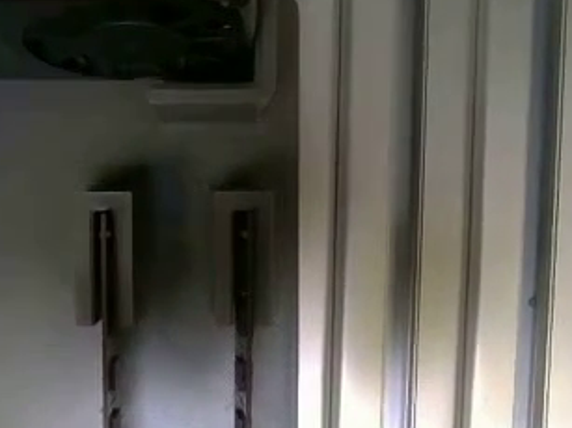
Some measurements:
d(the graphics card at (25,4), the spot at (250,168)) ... 9 centimetres
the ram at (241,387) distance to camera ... 20 centimetres
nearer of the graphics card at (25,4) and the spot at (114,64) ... the graphics card at (25,4)
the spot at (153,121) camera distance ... 21 centimetres
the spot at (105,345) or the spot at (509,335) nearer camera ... the spot at (105,345)
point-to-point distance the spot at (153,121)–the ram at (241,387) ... 8 centimetres
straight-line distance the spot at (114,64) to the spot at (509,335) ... 14 centimetres
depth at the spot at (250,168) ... 21 centimetres
